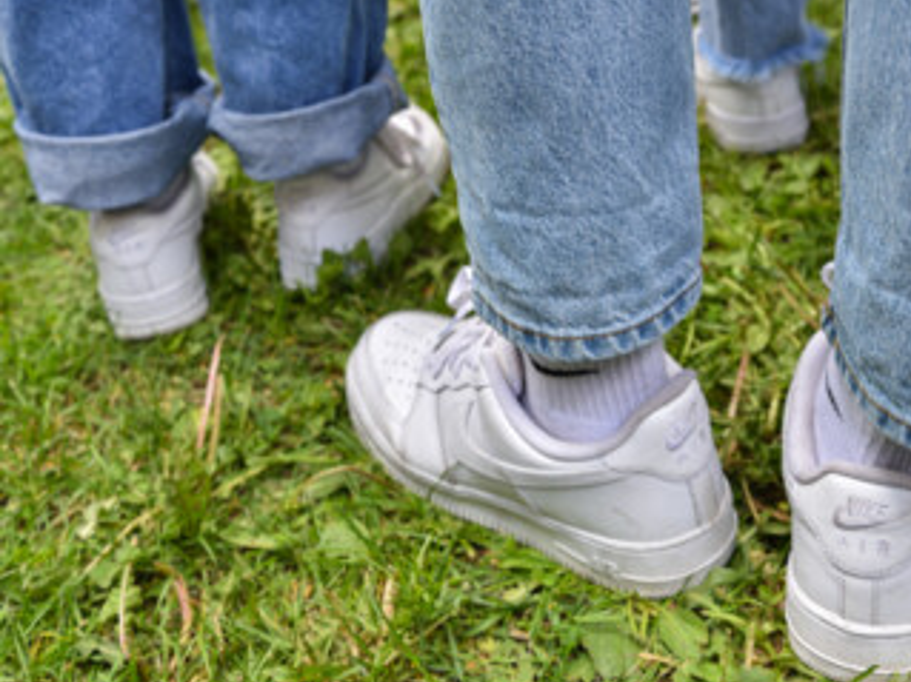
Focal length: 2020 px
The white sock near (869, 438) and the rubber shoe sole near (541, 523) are 22 cm apart.
